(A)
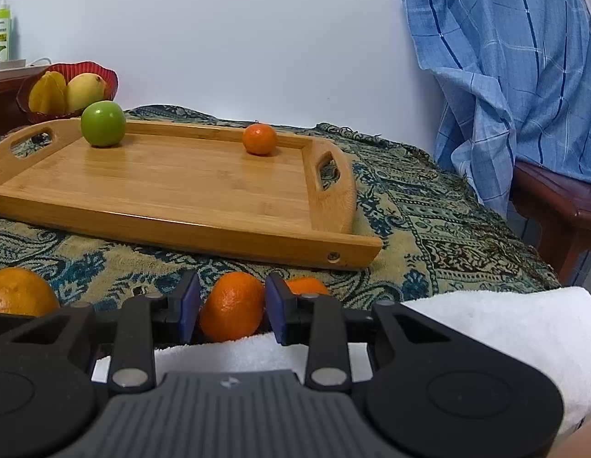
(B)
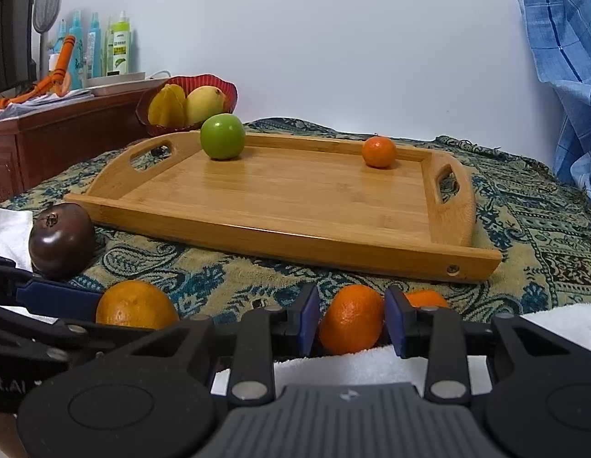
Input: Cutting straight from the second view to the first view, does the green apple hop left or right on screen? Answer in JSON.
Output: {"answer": "left"}
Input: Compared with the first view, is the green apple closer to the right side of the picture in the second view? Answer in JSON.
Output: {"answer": "yes"}
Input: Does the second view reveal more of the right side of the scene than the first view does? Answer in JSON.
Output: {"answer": "no"}
